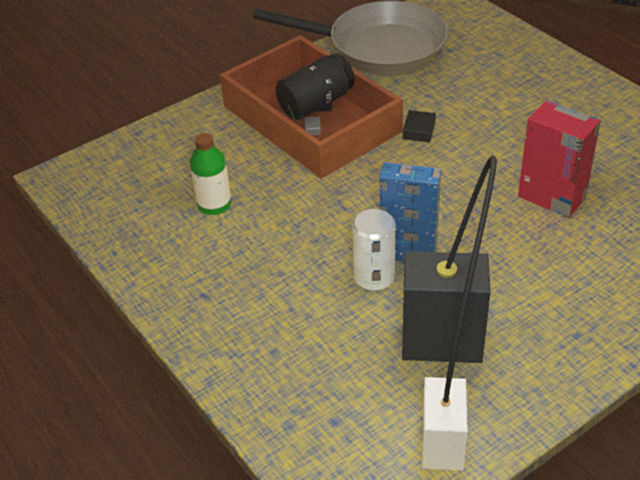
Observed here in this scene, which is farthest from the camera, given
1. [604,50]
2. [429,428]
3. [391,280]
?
[604,50]

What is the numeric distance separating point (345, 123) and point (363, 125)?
0.380 ft

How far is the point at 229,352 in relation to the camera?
1.471m

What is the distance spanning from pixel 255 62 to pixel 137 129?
0.264m

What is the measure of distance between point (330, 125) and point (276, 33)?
1818 mm

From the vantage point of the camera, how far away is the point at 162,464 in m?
2.273

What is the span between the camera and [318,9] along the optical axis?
3690mm

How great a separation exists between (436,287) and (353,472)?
274mm

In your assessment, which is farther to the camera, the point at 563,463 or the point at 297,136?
the point at 563,463

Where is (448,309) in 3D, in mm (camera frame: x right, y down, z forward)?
(179, 97, 1357)

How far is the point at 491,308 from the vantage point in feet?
4.957

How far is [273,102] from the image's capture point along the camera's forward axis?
1918mm

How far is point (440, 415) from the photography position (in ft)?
4.133

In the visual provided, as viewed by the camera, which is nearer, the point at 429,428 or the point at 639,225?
the point at 429,428

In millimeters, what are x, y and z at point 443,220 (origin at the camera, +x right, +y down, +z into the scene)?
(210, -33, 1658)

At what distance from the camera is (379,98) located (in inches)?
71.85

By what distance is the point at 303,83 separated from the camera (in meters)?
1.742
